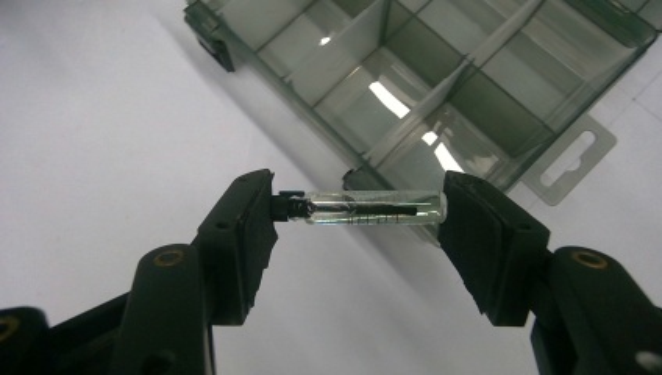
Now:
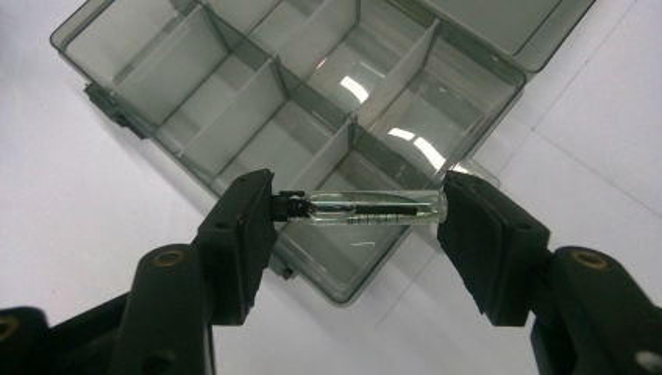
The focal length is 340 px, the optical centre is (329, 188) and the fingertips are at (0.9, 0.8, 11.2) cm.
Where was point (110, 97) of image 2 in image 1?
[213, 18]
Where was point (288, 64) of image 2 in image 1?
[393, 6]
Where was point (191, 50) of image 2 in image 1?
out of view
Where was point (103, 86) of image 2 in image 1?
[209, 4]
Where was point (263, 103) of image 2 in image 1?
[358, 46]
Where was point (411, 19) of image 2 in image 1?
out of view
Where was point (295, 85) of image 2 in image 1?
[394, 30]
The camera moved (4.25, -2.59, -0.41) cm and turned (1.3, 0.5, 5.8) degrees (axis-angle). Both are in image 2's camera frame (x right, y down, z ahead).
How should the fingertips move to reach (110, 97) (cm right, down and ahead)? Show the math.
Match in image 1: (213, 18)
Lens distortion: small
With the camera's turn undone = (213, 18) rotated by (-1.3, -0.5, -5.8) degrees = (195, 40)
Parallax in x = 195 - 110 = 85 px
Pixels from centre = 195 - 329 = -134 px
Depth = (focal length · move right - pixels from centre · move ahead) / parallax = (340 · 4.25 - (-134) · (-0.41)) / 85 = (1445 - 54.94) / 85 = 1390.06 / 85 = 16.4 cm
Right of the camera = (x - centre x) · depth / focal length = (110 - 329) · 16.4 / 340 = -10.6 cm
Down from the camera = (y - centre y) · depth / focal length = (97 - 188) · 16.4 / 340 = -4.4 cm
Offset = (right, down, depth) - fingertips = (-10.6, -4.4, 16.4) - (0.9, 0.8, 11.2) = (-11.5, -5.2, 5.2) cm
If I closed now, would that point be between the fingertips? no
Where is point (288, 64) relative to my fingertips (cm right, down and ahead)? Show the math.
Match in image 1: (393, 6)
Lens distortion: small
With the camera's turn undone = (393, 6) rotated by (-1.3, -0.5, -5.8) degrees = (371, 11)
Parallax in x = 371 - 288 = 83 px
Pixels from centre = 371 - 329 = 42 px
Depth = (focal length · move right - pixels from centre · move ahead) / parallax = (340 · 4.25 - 42 · (-0.41)) / 83 = (1445 - (-17.22)) / 83 = 1462.22 / 83 = 17.6 cm
Right of the camera = (x - centre x) · depth / focal length = (288 - 329) · 17.6 / 340 = -2.1 cm
Down from the camera = (y - centre y) · depth / focal length = (64 - 188) · 17.6 / 340 = -6.4 cm
Offset = (right, down, depth) - fingertips = (-2.1, -6.4, 17.6) - (0.9, 0.8, 11.2) = (-3.0, -7.2, 6.4) cm
If I closed now, would that point be between the fingertips? no
